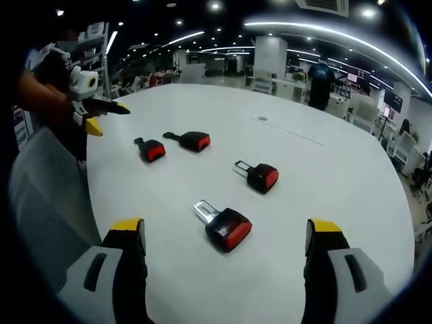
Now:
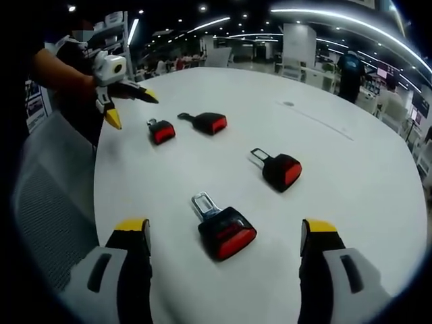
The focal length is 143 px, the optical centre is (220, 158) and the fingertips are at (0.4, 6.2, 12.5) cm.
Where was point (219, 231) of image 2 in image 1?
[223, 228]
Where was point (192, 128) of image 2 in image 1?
[179, 146]
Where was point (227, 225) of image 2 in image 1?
[228, 221]
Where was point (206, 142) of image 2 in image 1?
[193, 159]
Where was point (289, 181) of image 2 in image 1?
[270, 184]
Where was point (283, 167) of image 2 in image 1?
[263, 173]
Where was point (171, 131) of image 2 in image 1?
[161, 150]
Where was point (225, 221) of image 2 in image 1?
[226, 219]
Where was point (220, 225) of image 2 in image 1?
[223, 223]
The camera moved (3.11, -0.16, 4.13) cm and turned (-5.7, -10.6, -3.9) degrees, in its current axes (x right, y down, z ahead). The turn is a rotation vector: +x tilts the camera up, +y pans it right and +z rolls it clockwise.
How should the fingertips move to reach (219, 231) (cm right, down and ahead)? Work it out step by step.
In image 1: (223, 228)
Lens distortion: small
Corrected for the turn = (223, 228) rotated by (5.7, 10.6, 3.9) degrees = (245, 213)
Disparity in x = 245 − 219 = 26 px
Pixels from centre = 245 − 220 = 25 px
Depth = (focal length × move right − pixels from centre × move ahead) ÷ disparity = (143 × 3.11 − 25 × 4.13) ÷ 26 = (444.73 − 103.25) ÷ 26 = 341.48 ÷ 26 = 13.1 cm
Right of the camera ≈ -0.1 cm
Down from the camera ≈ 7.3 cm
Offset = (right, down, depth) − fingertips = (-0.1, 7.3, 13.1) − (0.4, 6.2, 12.5) = (-0.5, 1.1, 0.6) cm
Is that point where the fingertips would close? maybe
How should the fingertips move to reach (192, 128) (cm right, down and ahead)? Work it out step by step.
In image 1: (179, 146)
Lens distortion: small
Corrected for the turn = (179, 146) rotated by (5.7, 10.6, 3.9) degrees = (207, 130)
Disparity in x = 207 − 192 = 15 px
Pixels from centre = 207 − 220 = -13 px
Depth = (focal length × move right − pixels from centre × move ahead) ÷ disparity = (143 × 3.11 − (-13) × 4.13) ÷ 15 = (444.73 − (-53.69)) ÷ 15 = 498.42 ÷ 15 = 33.2 cm
Right of the camera ≈ -6.6 cm
Down from the camera ≈ -7.3 cm
Offset = (right, down, depth) − fingertips = (-6.6, -7.3, 33.2) − (0.4, 6.2, 12.5) = (-7.0, -13.5, 20.7) cm
Is that point where the fingertips would close? no
